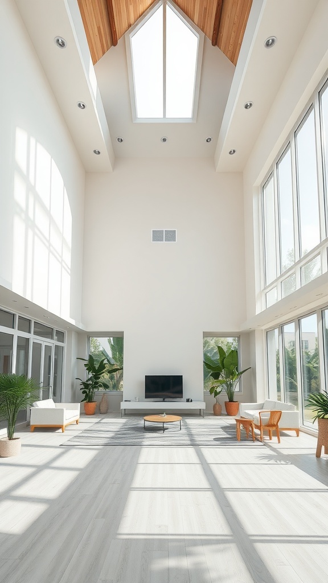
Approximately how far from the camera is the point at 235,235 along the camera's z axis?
13.1m

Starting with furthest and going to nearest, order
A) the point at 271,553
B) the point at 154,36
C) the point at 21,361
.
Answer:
1. the point at 154,36
2. the point at 21,361
3. the point at 271,553

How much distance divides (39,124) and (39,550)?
7.58m

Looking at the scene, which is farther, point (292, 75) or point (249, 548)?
point (292, 75)

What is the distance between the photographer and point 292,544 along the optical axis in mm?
3346

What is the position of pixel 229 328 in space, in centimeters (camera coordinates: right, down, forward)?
(188, 105, 1279)

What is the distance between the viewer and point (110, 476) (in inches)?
212

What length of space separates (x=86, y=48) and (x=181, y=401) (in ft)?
29.0

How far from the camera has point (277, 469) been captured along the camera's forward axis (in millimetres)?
5762

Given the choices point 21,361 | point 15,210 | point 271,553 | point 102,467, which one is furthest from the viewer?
point 21,361

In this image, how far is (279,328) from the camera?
10602 mm

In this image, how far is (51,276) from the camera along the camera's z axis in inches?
379

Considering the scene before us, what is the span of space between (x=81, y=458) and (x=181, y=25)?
33.4ft

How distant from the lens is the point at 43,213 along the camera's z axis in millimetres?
8914

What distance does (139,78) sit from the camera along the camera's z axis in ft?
39.2

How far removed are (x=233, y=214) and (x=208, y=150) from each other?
6.81 ft

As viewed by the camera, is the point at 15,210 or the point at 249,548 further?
the point at 15,210

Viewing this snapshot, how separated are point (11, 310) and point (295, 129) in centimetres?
666

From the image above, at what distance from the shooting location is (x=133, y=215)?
13.3m

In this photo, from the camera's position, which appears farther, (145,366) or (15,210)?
(145,366)

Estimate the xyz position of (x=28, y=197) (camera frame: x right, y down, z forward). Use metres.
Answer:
(-2.39, -1.65, 7.86)

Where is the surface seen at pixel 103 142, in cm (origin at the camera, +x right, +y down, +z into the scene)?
(-161, -397, 1186)

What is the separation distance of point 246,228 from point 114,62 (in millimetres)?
5674
